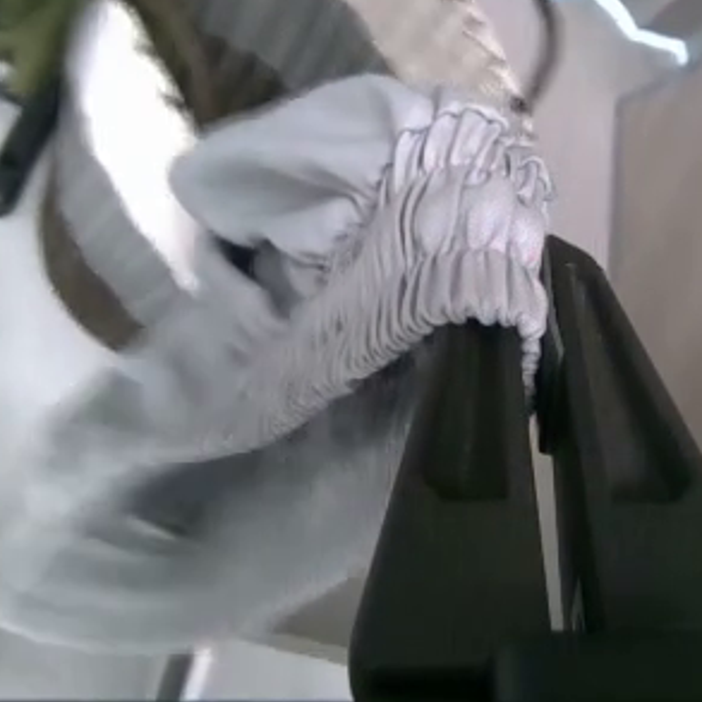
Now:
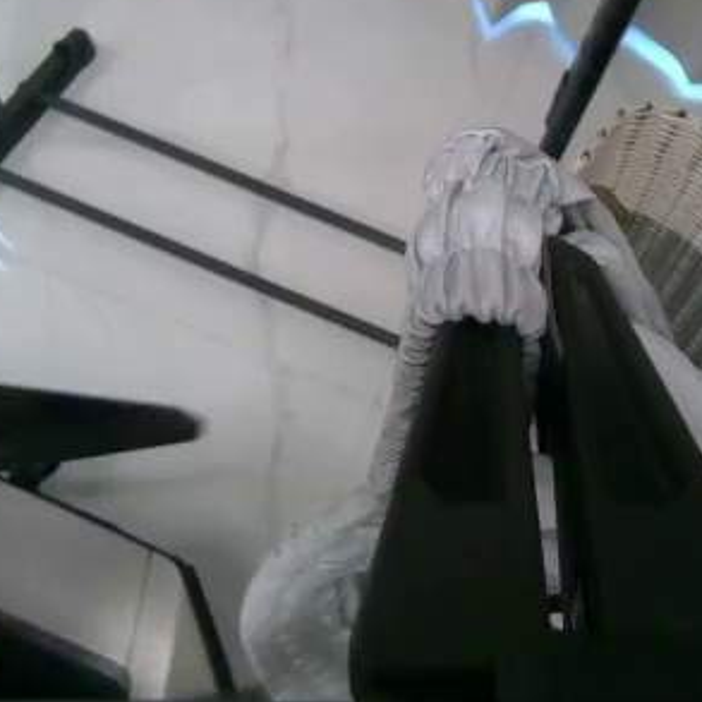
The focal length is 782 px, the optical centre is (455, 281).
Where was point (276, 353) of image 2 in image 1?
out of view
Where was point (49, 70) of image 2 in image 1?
out of view
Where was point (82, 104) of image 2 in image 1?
out of view
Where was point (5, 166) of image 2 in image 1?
out of view
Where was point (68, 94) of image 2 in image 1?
out of view
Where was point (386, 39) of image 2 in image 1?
out of view
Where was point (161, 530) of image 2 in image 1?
out of view
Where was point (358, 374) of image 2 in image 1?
out of view
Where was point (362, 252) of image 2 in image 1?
out of view
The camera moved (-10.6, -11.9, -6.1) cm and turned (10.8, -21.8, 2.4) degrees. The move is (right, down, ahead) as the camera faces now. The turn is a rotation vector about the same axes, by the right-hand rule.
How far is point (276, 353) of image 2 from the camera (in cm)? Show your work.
In image 1: out of view, so can't triangulate
Depth by eye ≈ 105.8 cm
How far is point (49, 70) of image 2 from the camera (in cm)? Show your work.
In image 1: out of view, so can't triangulate
Depth by eye ≈ 115.6 cm
